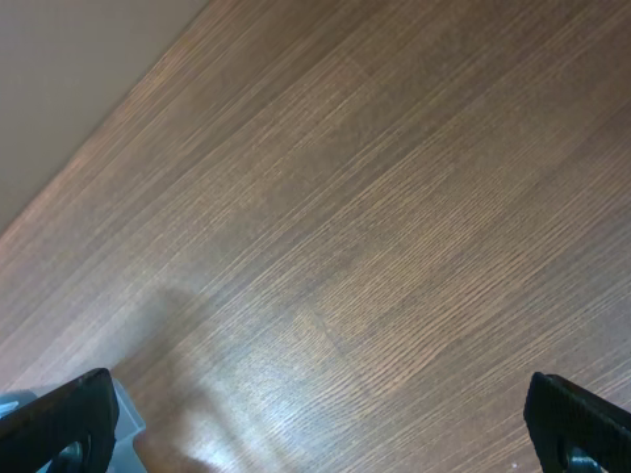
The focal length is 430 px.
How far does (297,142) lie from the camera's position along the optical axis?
38.3 centimetres

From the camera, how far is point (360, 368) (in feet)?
1.144

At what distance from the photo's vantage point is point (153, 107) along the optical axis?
1.426 ft

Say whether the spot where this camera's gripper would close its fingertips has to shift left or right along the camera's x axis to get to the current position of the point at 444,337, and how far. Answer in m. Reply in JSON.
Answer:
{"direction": "right", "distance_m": 0.098}

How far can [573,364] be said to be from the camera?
0.989ft

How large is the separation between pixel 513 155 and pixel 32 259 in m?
0.487

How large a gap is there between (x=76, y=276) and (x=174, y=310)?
0.400 feet

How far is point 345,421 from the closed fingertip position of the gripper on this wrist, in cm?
28.1

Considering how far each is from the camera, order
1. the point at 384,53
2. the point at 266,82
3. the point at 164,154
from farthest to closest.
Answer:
1. the point at 164,154
2. the point at 266,82
3. the point at 384,53

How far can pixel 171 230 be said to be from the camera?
1.363 feet

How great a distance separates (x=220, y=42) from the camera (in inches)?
16.41

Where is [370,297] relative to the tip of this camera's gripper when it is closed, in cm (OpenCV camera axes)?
(4.2, 1.6, 25.7)

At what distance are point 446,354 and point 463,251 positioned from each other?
8.1 centimetres

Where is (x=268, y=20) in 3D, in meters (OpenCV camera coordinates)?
(-0.044, -0.205, 0.403)

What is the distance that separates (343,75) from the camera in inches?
14.76

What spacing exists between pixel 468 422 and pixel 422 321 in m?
0.083

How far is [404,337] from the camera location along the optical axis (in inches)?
13.40

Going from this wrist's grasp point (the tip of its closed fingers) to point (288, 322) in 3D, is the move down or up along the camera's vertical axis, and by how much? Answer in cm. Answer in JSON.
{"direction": "down", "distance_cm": 4.0}

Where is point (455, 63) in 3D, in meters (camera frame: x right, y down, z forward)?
(0.116, -0.143, 0.346)

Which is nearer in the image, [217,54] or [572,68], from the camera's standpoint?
[572,68]

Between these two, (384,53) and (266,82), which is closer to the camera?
(384,53)

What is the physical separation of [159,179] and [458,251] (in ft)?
0.949

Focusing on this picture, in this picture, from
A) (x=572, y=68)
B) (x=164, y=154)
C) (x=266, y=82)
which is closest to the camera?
(x=572, y=68)

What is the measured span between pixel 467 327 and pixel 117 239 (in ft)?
1.117

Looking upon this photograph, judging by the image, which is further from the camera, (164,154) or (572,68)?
(164,154)

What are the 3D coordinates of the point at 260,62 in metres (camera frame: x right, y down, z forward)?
(-0.051, -0.164, 0.402)

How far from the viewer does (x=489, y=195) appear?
32.9 cm
